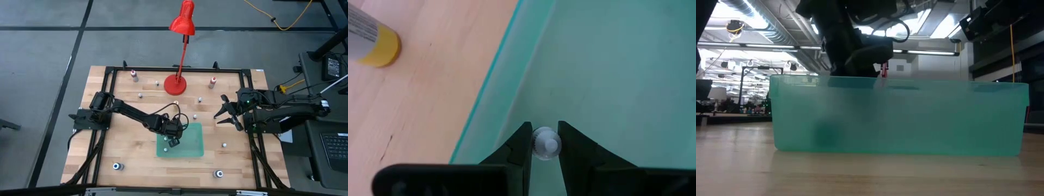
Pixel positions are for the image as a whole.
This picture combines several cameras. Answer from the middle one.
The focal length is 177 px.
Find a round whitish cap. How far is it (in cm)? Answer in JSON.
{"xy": [545, 144], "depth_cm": 8.5}
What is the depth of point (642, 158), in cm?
12.5
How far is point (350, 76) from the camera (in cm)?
13.4
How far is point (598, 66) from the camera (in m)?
0.131
